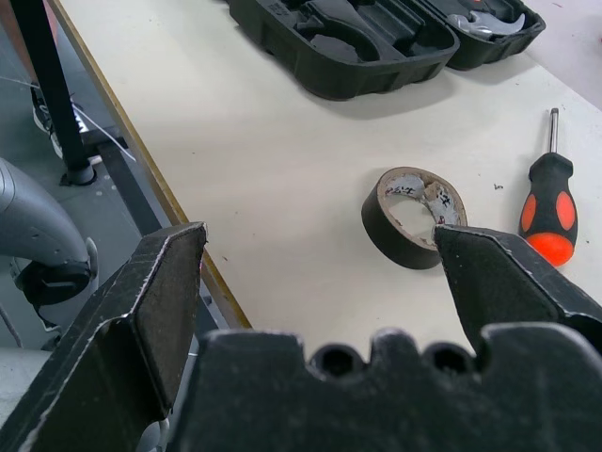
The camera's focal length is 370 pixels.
1. If I drew a straight line from the tape roll located at column 414, row 216 to the spot at column 214, row 186, how long would it be (millimetres)?
100 mm
2. If I drew a straight line from the spot at column 335, row 81 to the spot at column 554, row 376, how long would it be (millimetres)?
204 mm
3. If I drew a straight line from the spot at column 338, row 34 to the spot at column 513, row 73, how long would it be (millimetres)?
183 mm
4. If I drew a straight line from the spot at column 188, row 67 to the spot at column 169, row 91, how long would it be (millimetres)?
26 mm
5. Roughly how much farther back than the spot at column 554, row 376 is the spot at column 188, row 67 (millimetres)?
170 mm
